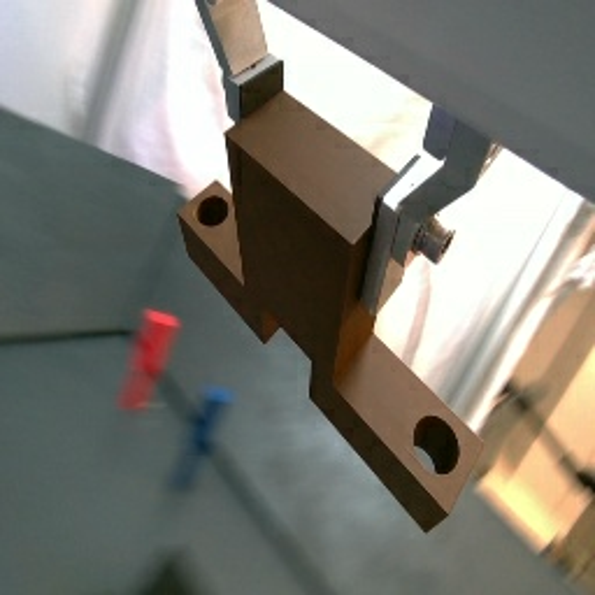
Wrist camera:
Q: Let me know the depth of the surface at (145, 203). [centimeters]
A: 60.0 cm.
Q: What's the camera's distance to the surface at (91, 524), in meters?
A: Depth: 0.320 m.
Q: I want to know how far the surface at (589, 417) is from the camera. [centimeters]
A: Approximately 136.2 cm.
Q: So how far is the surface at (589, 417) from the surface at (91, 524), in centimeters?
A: It's about 168.0 cm.
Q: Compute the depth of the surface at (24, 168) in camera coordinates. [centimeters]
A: Roughly 43.7 cm from the viewpoint.
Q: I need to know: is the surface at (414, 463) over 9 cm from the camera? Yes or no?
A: Yes.
